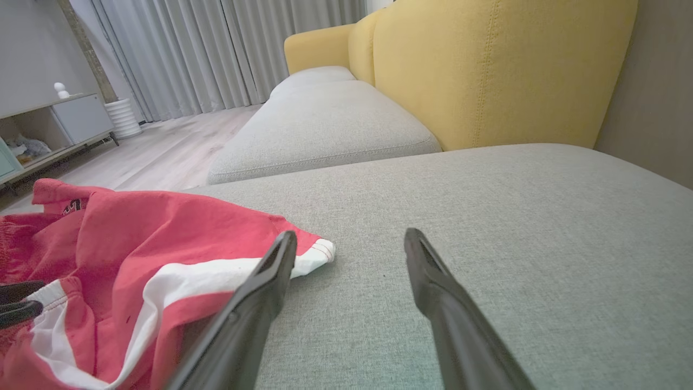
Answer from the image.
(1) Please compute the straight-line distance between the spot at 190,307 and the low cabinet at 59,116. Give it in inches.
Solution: The direct distance between the spot at 190,307 and the low cabinet at 59,116 works out to 114.5 inches.
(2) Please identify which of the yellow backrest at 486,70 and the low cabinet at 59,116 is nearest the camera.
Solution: Between the low cabinet at 59,116 and the yellow backrest at 486,70, the nearer to the camera turns out to be the yellow backrest.
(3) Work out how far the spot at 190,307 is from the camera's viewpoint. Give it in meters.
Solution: The range from the camera to the spot at 190,307 is 0.155 meters.
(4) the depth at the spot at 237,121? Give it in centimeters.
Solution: Measured from the camera, the spot at 237,121 is 271.0 centimeters away.
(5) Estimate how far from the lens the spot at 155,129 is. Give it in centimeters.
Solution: Seen from the camera, the spot at 155,129 lies at a depth of 298.5 centimeters.
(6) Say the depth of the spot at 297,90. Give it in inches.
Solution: Looking through the camera, the spot at 297,90 is about 49.3 inches away.
